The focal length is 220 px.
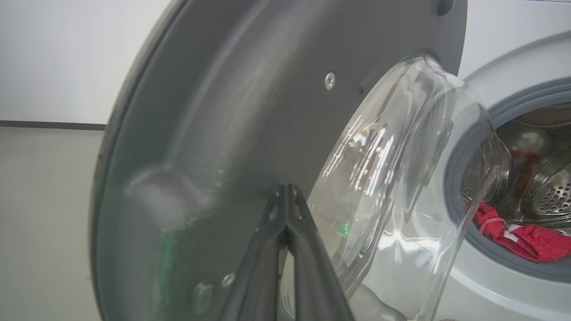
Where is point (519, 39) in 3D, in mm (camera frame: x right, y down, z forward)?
(337, -193, 287)

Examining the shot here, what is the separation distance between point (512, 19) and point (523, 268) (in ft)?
1.419

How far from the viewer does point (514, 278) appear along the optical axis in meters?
0.397

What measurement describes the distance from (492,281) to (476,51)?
0.443 metres

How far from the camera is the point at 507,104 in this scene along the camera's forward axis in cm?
33.2

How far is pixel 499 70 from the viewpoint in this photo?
1.063ft

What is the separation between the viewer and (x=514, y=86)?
320 mm

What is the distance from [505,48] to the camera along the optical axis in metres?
0.301

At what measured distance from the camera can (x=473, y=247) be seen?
0.432 metres

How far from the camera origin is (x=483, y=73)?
0.339m

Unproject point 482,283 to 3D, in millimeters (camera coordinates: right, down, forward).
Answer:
(412, 231, 434)

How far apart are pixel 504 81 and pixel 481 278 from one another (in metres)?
0.388

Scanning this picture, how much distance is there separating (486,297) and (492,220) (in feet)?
0.528

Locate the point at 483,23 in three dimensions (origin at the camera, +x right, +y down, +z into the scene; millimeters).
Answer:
(298, -226, 305)

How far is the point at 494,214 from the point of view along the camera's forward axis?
43.7 centimetres

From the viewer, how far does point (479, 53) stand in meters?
0.322
